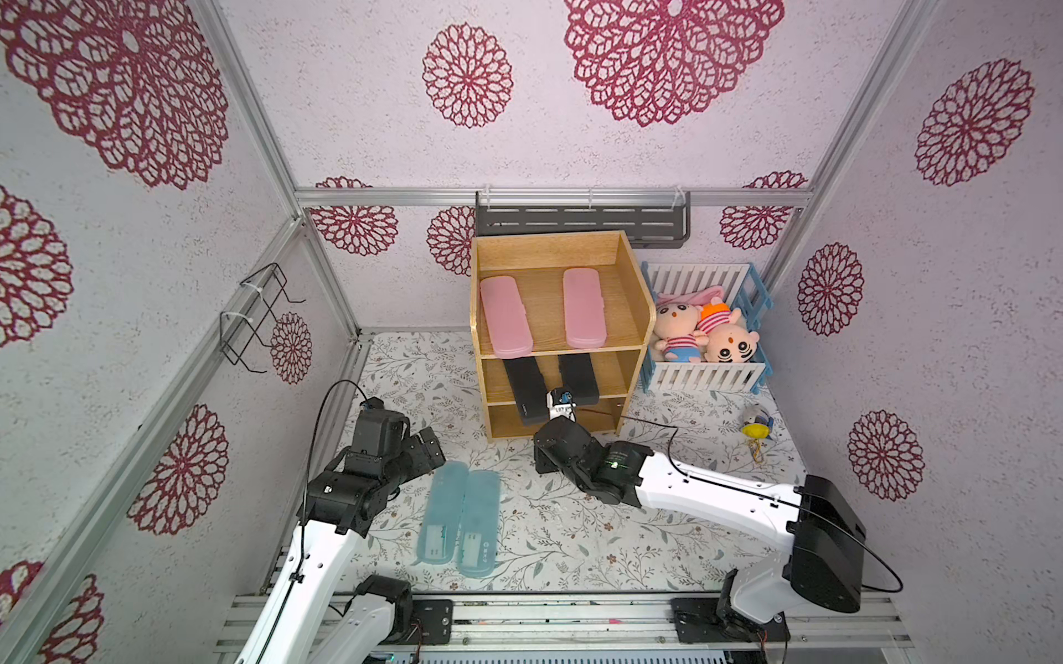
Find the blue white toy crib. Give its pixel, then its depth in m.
(742, 286), 1.155 m
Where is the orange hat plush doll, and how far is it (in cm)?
(718, 330), 106.1 cm
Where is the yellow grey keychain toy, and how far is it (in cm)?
(760, 429), 97.4 cm
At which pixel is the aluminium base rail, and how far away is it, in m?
(592, 621), 0.769 m
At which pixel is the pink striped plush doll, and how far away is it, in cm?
(677, 317), 105.1 cm
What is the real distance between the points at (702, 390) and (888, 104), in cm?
67.8
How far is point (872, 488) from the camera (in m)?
0.822
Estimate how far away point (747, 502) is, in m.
0.470
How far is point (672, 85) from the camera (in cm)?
80.0
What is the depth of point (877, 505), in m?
0.811
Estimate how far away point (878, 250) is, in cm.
80.5
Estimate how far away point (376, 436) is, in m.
0.537
